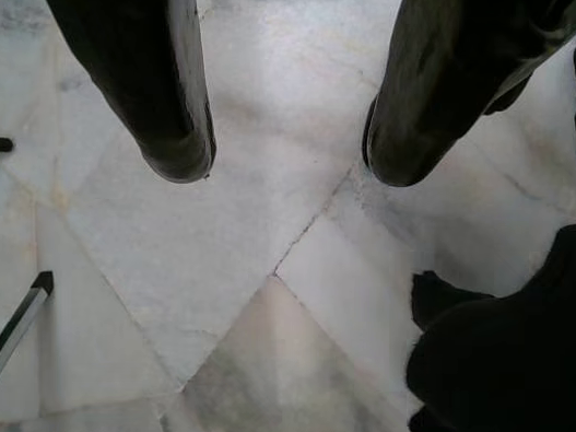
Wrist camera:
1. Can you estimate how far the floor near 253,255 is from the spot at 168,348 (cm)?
Just about 18.4cm.
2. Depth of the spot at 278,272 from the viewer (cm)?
61.3cm, roughly.
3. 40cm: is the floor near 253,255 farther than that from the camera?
yes
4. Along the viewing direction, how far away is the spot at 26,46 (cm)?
About 66.0cm from the camera.
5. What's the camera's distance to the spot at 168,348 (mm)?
637mm, roughly.
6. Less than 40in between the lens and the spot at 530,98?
yes
